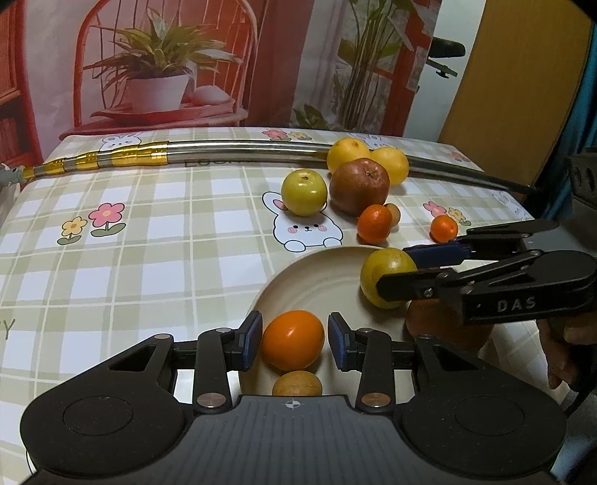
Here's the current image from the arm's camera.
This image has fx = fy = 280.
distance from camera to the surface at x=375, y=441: 4.6 cm
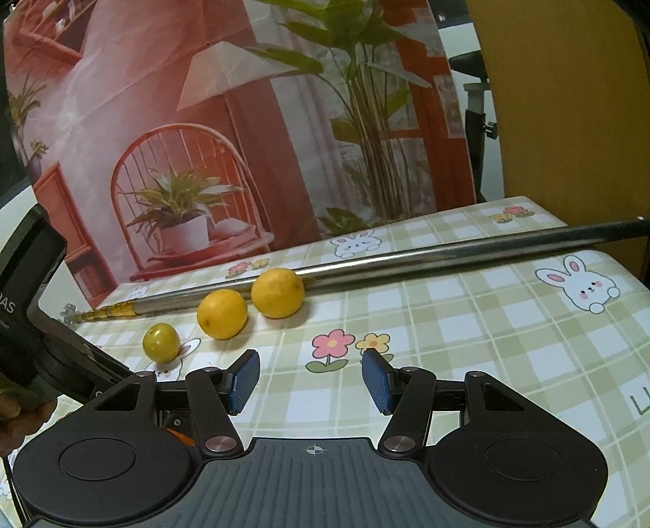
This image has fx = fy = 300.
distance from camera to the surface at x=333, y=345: 28.4 cm
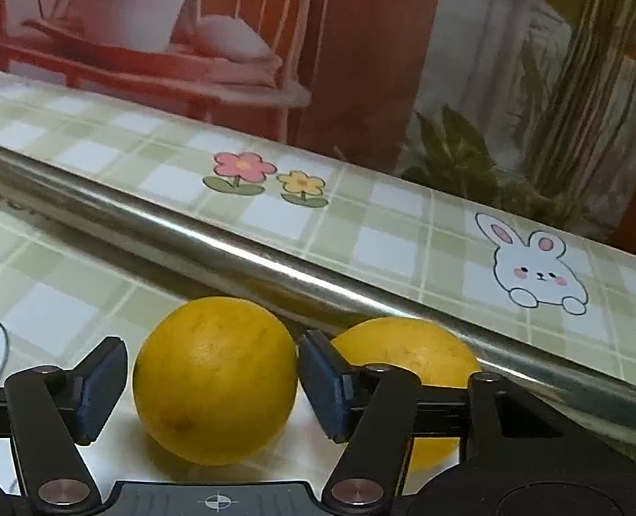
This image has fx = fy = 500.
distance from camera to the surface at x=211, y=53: 51.0 cm
